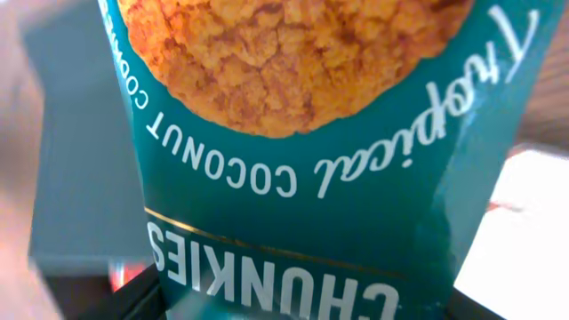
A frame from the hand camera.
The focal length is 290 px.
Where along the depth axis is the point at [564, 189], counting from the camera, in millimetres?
Looks like 185 millimetres.

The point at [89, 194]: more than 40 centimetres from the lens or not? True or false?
False.

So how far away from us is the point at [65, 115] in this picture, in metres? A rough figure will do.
0.31 metres from the camera.

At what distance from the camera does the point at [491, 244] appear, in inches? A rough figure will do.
The camera is 8 inches from the point at [491, 244].

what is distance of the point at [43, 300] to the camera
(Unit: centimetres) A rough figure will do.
Its depth is about 48 centimetres.

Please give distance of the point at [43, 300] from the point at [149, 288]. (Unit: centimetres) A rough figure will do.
I get 59 centimetres.

